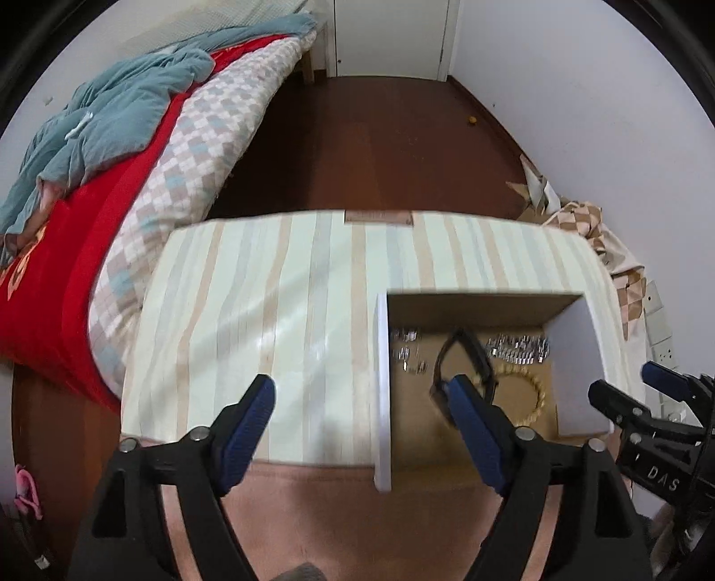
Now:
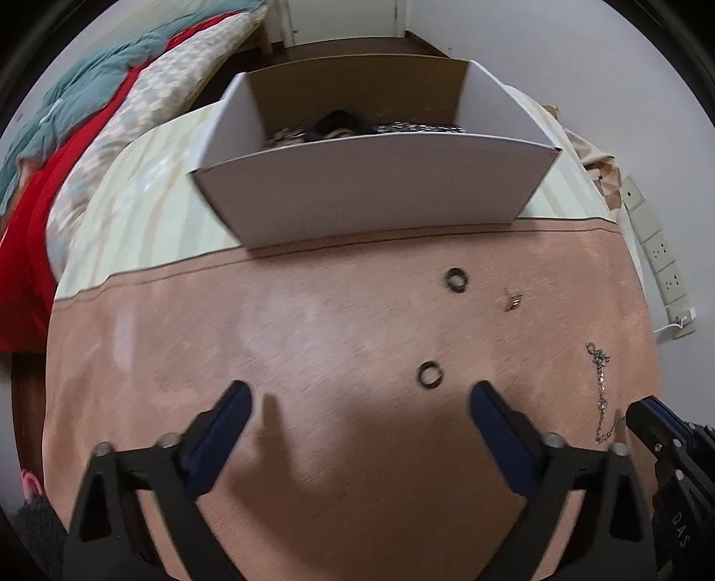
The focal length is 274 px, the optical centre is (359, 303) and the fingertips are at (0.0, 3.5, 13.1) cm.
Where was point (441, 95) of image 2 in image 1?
[542, 312]
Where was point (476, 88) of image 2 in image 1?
[574, 322]
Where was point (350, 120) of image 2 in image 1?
[470, 347]
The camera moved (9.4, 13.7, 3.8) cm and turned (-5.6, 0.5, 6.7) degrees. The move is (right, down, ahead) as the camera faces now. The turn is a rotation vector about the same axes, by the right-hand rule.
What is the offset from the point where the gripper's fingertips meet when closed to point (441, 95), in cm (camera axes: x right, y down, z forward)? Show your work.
In image 1: (542, 312)
Lens distortion: too large to triangulate
Depth ≈ 16.8 cm
Right of the camera ≈ 6.7 cm
Down from the camera ≈ -16.9 cm
From the fingertips = (right, down, depth) - fingertips = (6.7, -16.9, 16.8) - (0.0, 3.5, 13.1) = (6.7, -20.4, 3.7) cm
Would closing now pinch that exact spot? no
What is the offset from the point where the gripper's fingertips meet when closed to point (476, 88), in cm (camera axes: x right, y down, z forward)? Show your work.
In image 1: (574, 322)
Lens distortion: too large to triangulate
Depth ≈ 14.3 cm
Right of the camera ≈ 8.7 cm
Down from the camera ≈ -16.0 cm
From the fingertips = (right, down, depth) - fingertips = (8.7, -16.0, 14.3) - (0.0, 3.5, 13.1) = (8.7, -19.5, 1.2) cm
Would closing now pinch that exact spot? no
